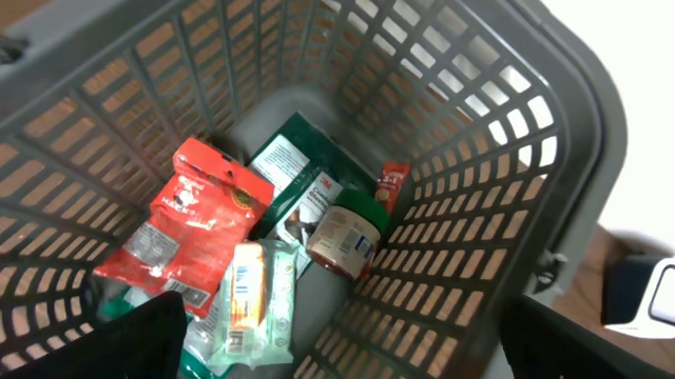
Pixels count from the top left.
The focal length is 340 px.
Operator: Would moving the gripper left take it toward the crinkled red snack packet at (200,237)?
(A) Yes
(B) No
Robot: A
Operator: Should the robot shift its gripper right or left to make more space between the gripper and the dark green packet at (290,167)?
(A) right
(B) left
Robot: A
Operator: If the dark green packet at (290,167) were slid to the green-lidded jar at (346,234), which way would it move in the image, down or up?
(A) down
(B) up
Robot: A
